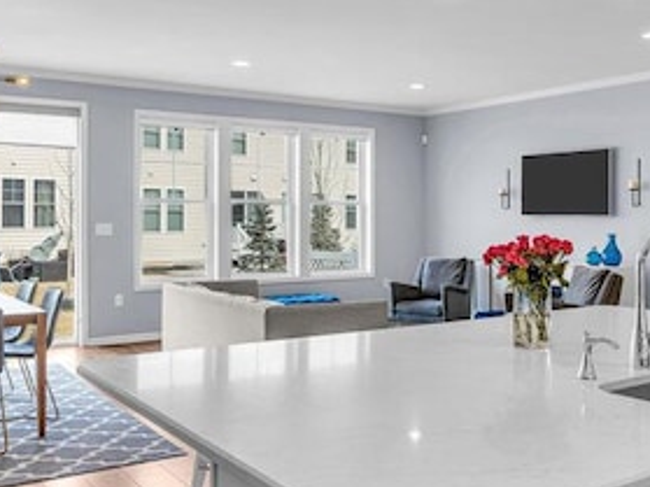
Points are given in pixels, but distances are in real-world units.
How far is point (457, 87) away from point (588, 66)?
4.98ft

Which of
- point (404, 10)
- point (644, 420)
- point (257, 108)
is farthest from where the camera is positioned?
point (257, 108)

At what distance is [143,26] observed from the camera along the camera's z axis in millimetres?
5577

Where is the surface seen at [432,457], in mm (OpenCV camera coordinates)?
(194, 382, 1436)

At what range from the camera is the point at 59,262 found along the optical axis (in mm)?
7845

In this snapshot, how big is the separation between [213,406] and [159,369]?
0.43 meters

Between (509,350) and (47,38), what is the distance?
4.76m

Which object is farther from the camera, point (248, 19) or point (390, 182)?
point (390, 182)

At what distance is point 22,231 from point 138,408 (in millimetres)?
6260

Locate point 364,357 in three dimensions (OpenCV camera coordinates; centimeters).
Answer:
(12, 33, 236)

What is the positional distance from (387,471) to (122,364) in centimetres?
106

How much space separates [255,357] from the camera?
7.63ft

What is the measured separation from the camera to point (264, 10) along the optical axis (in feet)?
16.6

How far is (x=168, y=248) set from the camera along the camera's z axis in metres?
8.36

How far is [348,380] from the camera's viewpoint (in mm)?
2053

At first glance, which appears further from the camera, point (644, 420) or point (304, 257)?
point (304, 257)

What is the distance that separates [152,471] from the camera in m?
4.14

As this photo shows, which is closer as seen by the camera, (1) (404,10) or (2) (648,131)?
(1) (404,10)

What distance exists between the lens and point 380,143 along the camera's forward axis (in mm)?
9533

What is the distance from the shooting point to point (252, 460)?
1.44m

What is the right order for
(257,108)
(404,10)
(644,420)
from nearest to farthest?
(644,420) < (404,10) < (257,108)

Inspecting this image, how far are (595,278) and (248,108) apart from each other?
404cm

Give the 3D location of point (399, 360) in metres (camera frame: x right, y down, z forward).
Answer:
(0.22, 0.34, 2.33)
